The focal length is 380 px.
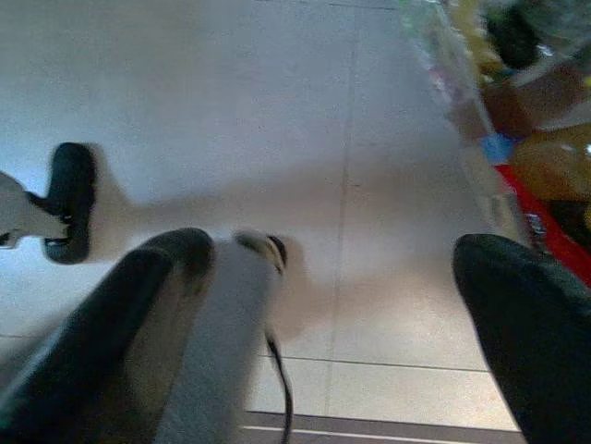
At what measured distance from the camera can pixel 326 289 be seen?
619 millimetres

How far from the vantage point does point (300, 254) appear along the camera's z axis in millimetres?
611

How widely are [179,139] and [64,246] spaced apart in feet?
0.792

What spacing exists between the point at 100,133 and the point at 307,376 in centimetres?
52.5

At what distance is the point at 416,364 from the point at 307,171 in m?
0.371

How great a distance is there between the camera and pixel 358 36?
1.901 feet

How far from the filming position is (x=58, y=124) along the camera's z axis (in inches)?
23.36

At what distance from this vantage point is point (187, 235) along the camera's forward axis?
0.092m

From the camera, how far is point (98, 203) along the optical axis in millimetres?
607

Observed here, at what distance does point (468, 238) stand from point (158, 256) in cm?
7.4

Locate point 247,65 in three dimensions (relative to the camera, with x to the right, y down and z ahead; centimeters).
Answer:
(-7.6, -23.7, 58.1)

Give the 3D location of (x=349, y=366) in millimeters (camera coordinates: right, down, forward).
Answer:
(91, 252, 634)

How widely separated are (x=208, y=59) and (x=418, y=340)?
0.567 m

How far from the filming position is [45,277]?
0.619m

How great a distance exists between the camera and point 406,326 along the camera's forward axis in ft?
2.040

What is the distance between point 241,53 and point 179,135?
6.31 inches

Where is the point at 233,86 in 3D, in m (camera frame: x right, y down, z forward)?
(-0.098, -0.205, 0.584)

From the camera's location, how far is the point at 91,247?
610mm
